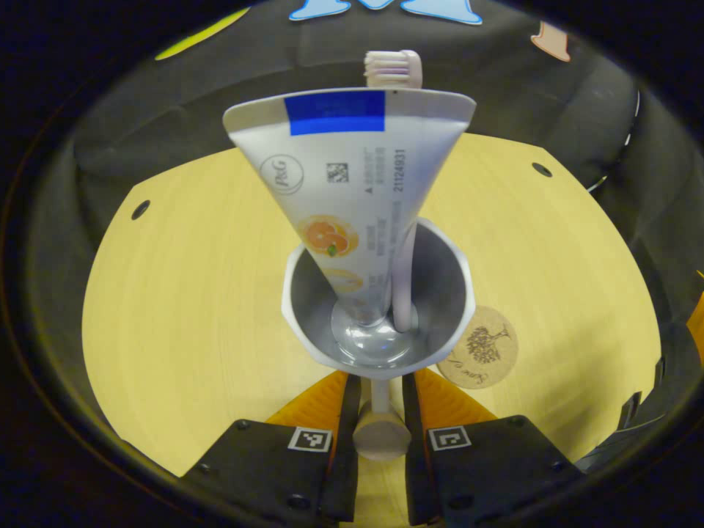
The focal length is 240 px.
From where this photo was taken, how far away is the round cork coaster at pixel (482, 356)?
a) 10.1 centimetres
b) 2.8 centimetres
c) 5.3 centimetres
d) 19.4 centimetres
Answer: d) 19.4 centimetres
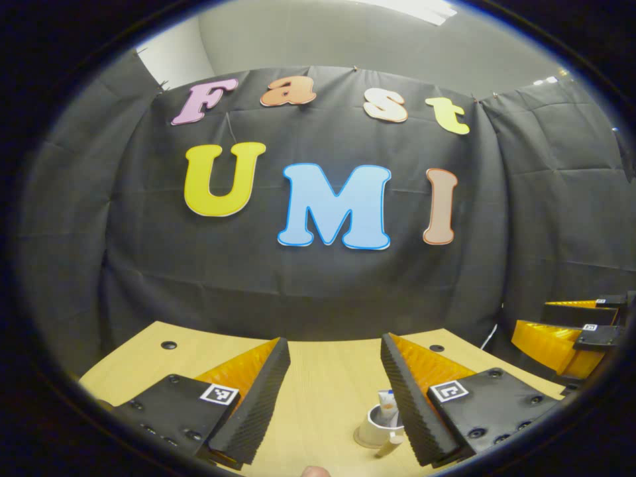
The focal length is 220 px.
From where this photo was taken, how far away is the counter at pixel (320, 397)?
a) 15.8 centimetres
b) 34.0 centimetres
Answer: b) 34.0 centimetres
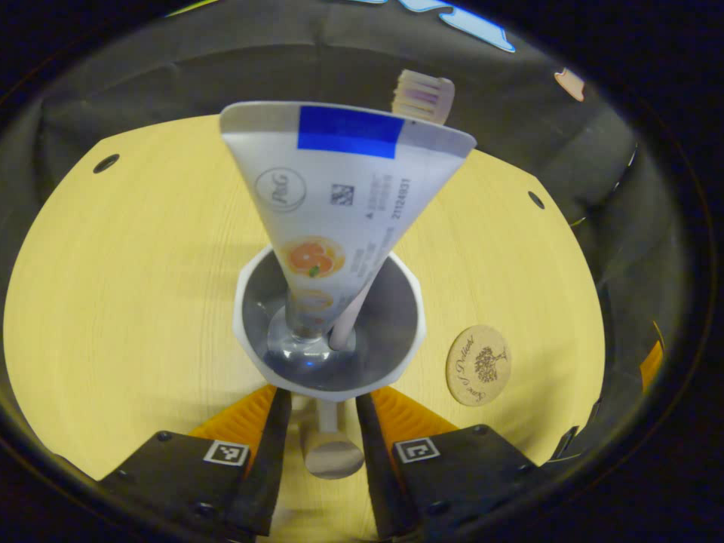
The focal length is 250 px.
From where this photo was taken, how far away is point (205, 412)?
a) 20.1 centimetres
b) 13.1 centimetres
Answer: b) 13.1 centimetres
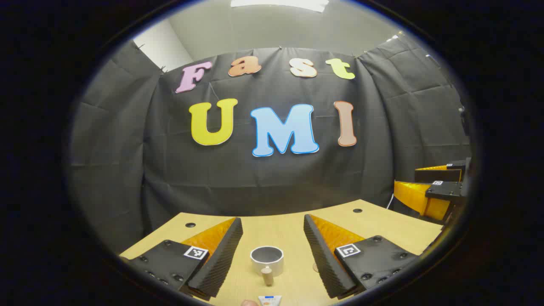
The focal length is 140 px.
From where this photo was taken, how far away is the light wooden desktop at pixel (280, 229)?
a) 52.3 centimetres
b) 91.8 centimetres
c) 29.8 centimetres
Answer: a) 52.3 centimetres
